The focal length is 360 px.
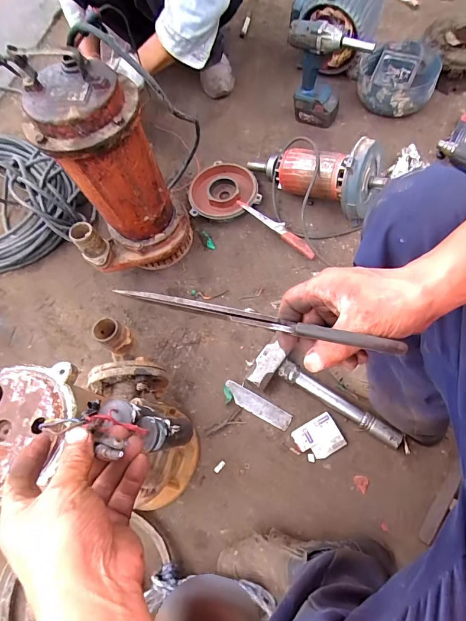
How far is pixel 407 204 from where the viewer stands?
13.26 inches

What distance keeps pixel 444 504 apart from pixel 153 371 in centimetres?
56.1

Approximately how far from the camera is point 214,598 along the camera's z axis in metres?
0.573

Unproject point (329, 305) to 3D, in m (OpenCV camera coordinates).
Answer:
(0.079, -0.004, 0.282)

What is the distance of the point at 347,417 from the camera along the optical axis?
681 millimetres

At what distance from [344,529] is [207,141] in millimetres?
1011

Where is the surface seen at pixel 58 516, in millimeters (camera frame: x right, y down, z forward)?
(-105, 126, 235)

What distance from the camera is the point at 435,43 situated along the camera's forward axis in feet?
3.004

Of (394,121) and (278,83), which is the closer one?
(394,121)

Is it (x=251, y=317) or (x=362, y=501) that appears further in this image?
(x=362, y=501)

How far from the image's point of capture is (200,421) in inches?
29.33

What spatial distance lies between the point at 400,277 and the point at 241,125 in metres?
1.018

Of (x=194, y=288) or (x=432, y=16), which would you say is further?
(x=432, y=16)

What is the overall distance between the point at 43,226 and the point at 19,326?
0.797 feet

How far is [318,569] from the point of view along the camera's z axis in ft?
1.533

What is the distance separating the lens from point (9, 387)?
0.402 m

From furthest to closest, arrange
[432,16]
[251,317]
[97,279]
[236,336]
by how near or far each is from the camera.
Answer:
[432,16] → [97,279] → [236,336] → [251,317]

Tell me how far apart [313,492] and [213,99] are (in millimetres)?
1120

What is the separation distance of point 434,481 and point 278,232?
2.013 ft

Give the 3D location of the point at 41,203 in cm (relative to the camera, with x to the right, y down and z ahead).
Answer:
(-43.4, -24.6, 88.2)

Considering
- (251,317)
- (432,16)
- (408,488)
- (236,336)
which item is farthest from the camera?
(432,16)

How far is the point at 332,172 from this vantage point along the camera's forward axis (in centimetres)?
79.9

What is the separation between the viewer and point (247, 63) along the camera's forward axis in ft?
3.869
